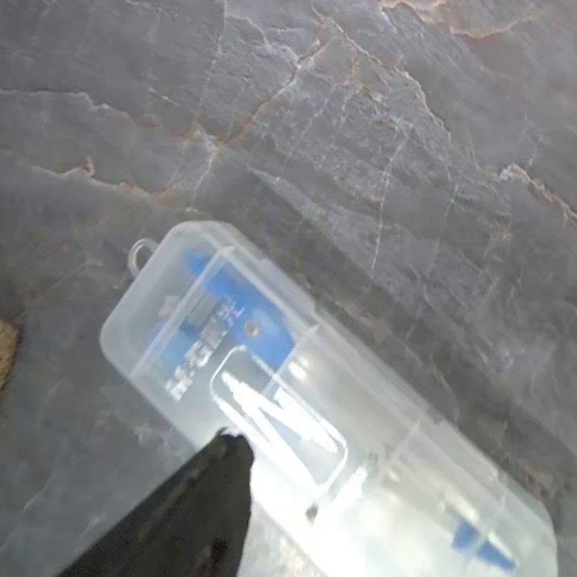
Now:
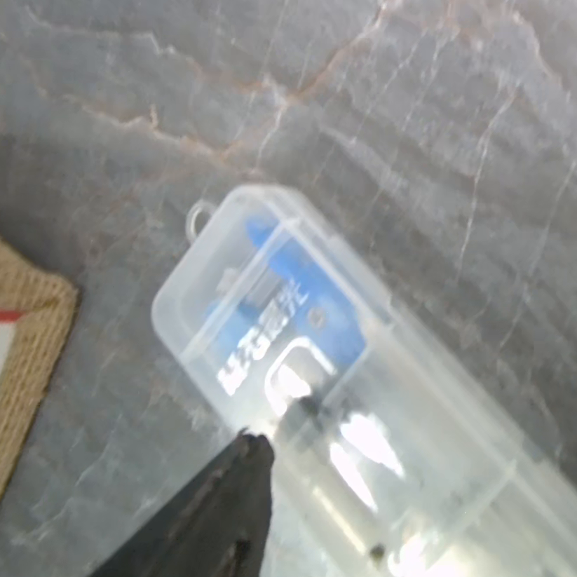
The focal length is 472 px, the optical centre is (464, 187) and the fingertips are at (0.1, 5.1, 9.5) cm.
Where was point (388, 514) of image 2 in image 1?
[319, 478]
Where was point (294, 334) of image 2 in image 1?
[233, 343]
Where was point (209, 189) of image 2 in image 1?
[147, 228]
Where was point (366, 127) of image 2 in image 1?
[288, 167]
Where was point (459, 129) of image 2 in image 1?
[366, 165]
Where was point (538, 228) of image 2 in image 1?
[432, 240]
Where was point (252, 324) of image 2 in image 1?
[195, 339]
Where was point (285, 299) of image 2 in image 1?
[224, 314]
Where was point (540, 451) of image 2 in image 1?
[441, 415]
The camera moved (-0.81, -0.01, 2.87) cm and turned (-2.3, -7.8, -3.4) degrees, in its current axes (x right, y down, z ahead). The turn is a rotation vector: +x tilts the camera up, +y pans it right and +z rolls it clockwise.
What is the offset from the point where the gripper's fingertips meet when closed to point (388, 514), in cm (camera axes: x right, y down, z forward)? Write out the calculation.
In image 1: (319, 478)
Lens distortion: small
Without the rotation = (319, 478) rotated by (2.3, 7.8, 3.4) degrees = (374, 437)
Disparity in y = 437 − 514 = -77 px
Pixels from centre = 437 − 187 = 250 px
Depth = (focal length × move down − pixels from centre × move ahead) ÷ disparity = (472 × (-0.01) − 250 × 2.87) ÷ (-77) = (-4.72 − 717.5) ÷ (-77) = -722.22 ÷ (-77) = 9.4 cm
Right of the camera ≈ -1.5 cm
Down from the camera ≈ 6.1 cm
From the fingertips = (right, down, depth) − fingertips = (-1.5, 6.1, 9.4) − (0.1, 5.1, 9.5) = (-1.6, 1.0, -0.1) cm
Would the fingertips close on that exact spot? yes
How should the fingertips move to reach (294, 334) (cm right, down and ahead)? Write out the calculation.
In image 1: (233, 343)
Lens distortion: small, but non-square pixels can throw off triangulation
Depth ≈ 10.1 cm
Right of the camera ≈ -3.6 cm
Down from the camera ≈ 2.9 cm
From the fingertips = (right, down, depth) − fingertips = (-3.6, 2.9, 10.1) − (0.1, 5.1, 9.5) = (-3.7, -2.2, 0.6) cm
Would the fingertips close on that exact spot? maybe
